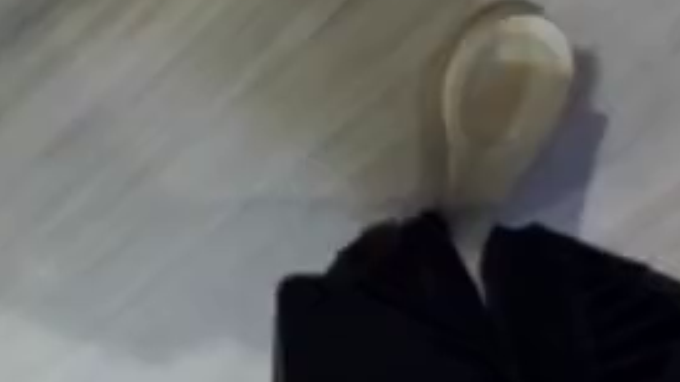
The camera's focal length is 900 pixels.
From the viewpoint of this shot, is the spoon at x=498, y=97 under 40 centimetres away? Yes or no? yes
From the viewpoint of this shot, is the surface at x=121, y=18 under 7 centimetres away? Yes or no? no
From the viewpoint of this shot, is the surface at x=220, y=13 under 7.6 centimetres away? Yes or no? no
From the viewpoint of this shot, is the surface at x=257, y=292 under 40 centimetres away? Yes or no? yes
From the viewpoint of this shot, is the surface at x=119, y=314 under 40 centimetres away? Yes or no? yes
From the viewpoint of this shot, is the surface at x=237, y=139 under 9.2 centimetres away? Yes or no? no
